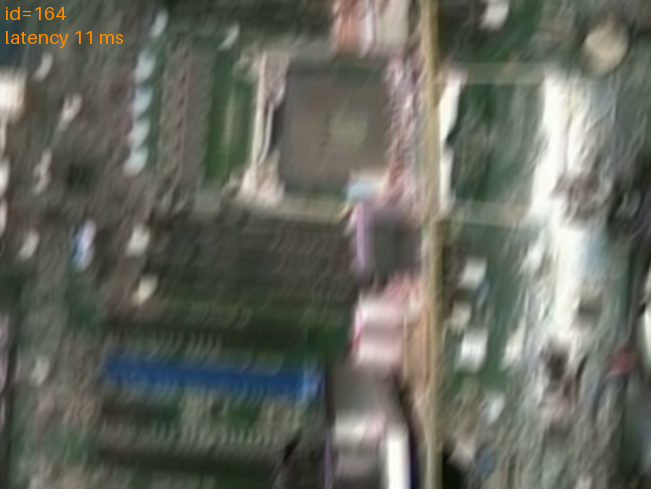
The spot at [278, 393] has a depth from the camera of 389 millimetres.
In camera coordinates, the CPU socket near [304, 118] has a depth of 378 millimetres.
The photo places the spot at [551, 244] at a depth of 387 millimetres.
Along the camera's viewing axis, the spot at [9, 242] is 378 millimetres out.
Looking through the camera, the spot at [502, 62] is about 379 millimetres away.
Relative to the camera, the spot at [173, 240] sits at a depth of 380 millimetres.
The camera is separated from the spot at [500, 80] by 378 millimetres.
